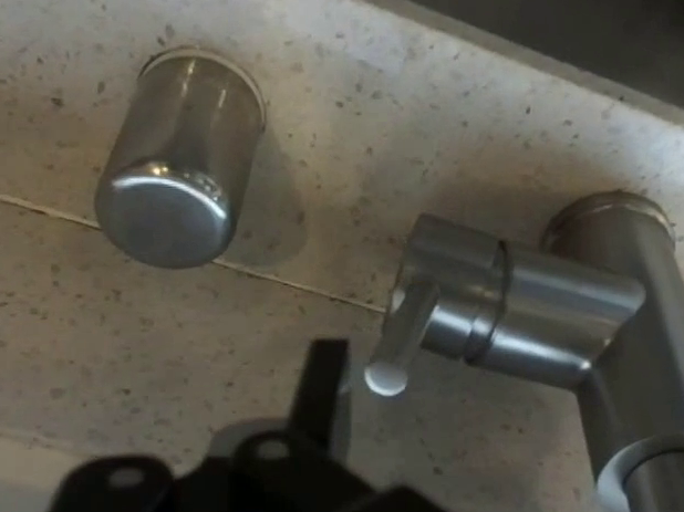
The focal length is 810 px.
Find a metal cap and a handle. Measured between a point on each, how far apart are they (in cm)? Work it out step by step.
Metal cap: pixel (174, 168), depth ≈ 23.7 cm
Handle: pixel (401, 340), depth ≈ 22.0 cm
Gap in the image plane ≈ 8.2 cm
Depth gap = 23.7 - 22.0 = 1.7 cm
Straight-line distance = √(gap in the image plane² + depth gap²) = √(8.2² + 1.7²) = 8.4 cm
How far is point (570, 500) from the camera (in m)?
0.32
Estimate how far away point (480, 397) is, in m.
0.34
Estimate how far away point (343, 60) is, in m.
0.28
